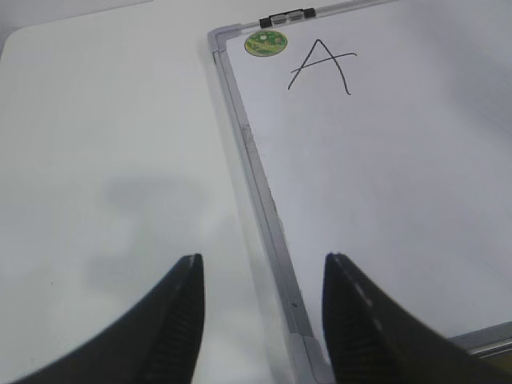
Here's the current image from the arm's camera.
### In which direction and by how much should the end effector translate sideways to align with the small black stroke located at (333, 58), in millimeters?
Right by 91 millimeters.

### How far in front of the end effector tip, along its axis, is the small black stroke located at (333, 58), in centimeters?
41.5 centimeters.

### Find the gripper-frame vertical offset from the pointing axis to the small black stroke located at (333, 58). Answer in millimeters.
Up by 40 millimeters.

